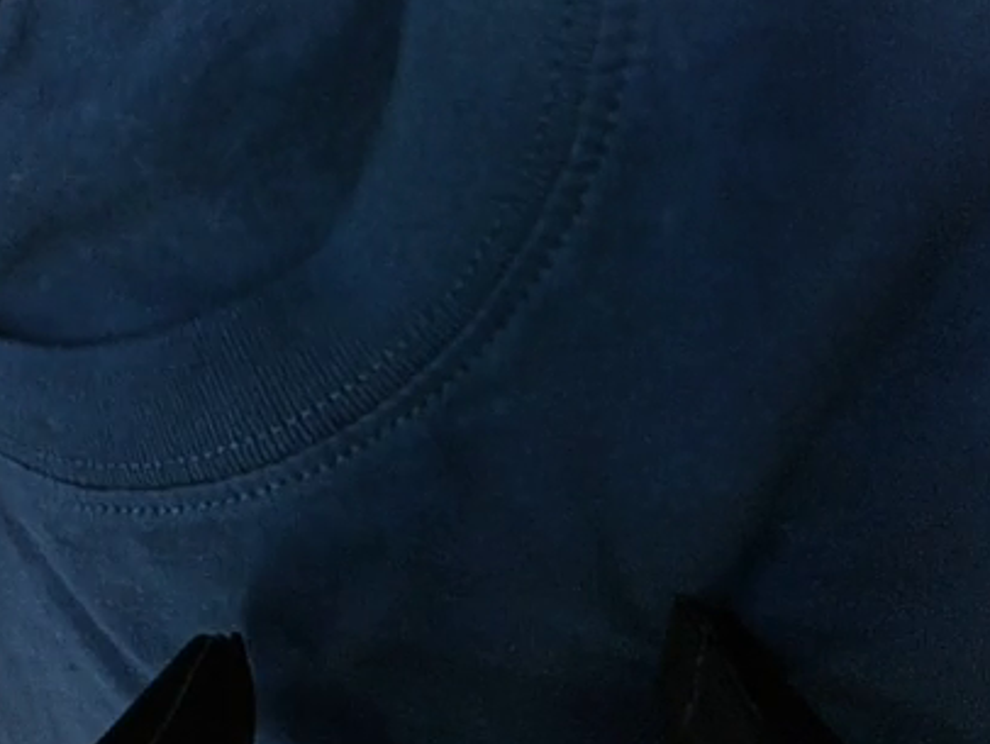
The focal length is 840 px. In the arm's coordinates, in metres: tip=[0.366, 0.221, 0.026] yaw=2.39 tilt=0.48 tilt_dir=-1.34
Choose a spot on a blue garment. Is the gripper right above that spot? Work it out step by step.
Blue garment: at (554, 154)
Going straight down, the gripper lands at: (466, 662)
Gap right in the image ≈ 0.008 m
Gap up in the image ≈ 0.063 m
Image right, in the arm's axes = (cos(yaw), sin(yaw)) = (cos(2.39), sin(2.39)) = (-0.731, 0.683)
Image up, in the arm's axes = (-sin(yaw), cos(yaw)) = (-0.683, -0.731)
Move = gap right × image right + gap up × image up = 0.008 × (-0.731, 0.683) + 0.063 × (-0.683, -0.731) = (-0.049, -0.041) m
Target = tip + move = (0.366, 0.221) + (-0.049, -0.041) = (0.317, 0.180) m
Distance to move = √((-0.049)² + (-0.041)²) = 0.064 m
Lined up (within 0.02 m)? 0.064 ≥ 0.02, so no
